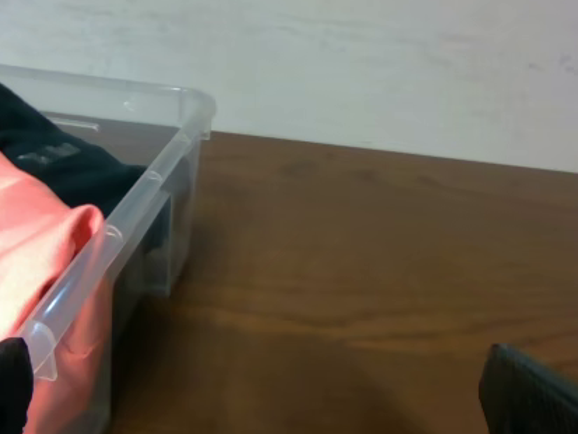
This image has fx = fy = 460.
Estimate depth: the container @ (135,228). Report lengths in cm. 20.5
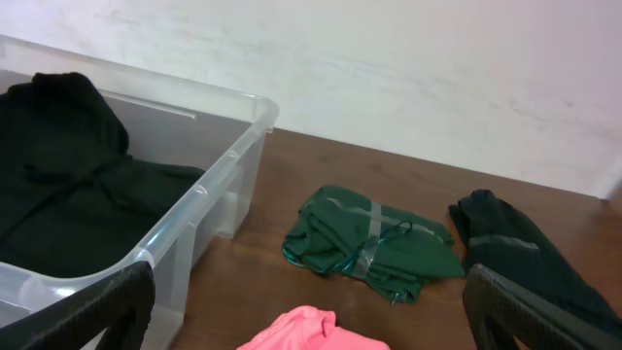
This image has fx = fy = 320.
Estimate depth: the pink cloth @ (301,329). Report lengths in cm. 23.3
